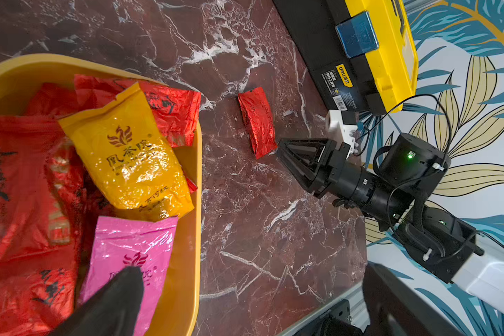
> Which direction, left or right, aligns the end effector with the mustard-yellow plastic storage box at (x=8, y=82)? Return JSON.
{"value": "left"}
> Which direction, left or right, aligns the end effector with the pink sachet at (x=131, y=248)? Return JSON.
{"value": "left"}
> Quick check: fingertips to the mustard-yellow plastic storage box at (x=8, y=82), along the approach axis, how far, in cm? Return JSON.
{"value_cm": 10.3}
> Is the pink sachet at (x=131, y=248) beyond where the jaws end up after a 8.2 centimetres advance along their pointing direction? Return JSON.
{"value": false}
